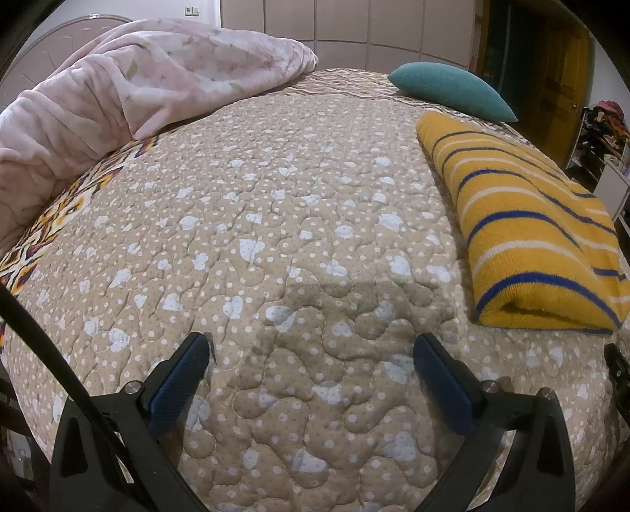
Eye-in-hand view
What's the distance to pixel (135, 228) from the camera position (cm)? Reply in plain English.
Its depth is about 16.6 cm.
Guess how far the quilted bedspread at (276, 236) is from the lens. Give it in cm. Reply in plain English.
Around 15.9 cm.
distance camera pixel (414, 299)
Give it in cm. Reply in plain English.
Around 12.7 cm.
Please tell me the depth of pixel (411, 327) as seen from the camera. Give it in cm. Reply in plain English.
I'd say 11.6 cm.
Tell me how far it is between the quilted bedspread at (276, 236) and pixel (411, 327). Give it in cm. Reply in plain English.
The distance is about 10.0 cm.
